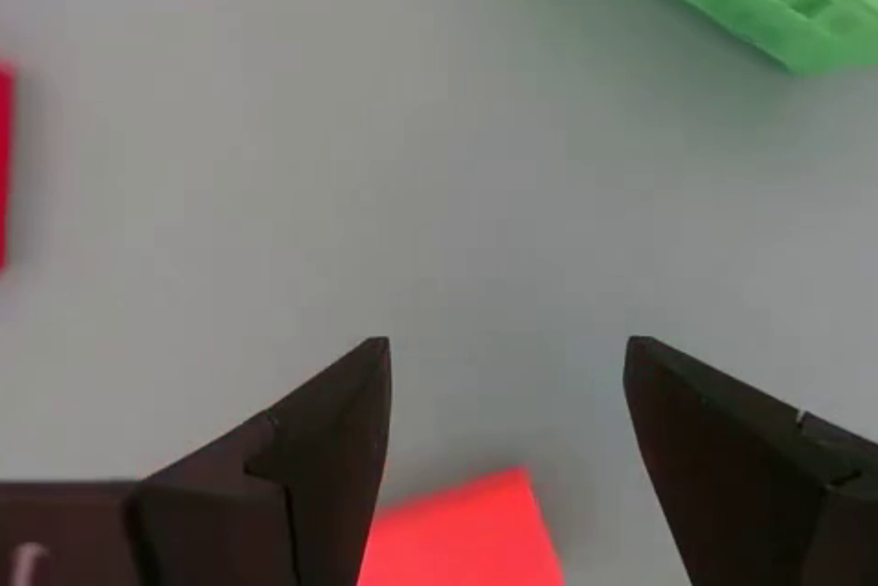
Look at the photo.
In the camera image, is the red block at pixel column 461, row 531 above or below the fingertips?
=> below
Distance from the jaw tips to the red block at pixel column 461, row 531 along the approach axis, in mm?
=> around 21 millimeters
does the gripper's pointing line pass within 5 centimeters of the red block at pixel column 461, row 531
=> no
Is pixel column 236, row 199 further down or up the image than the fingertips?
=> up
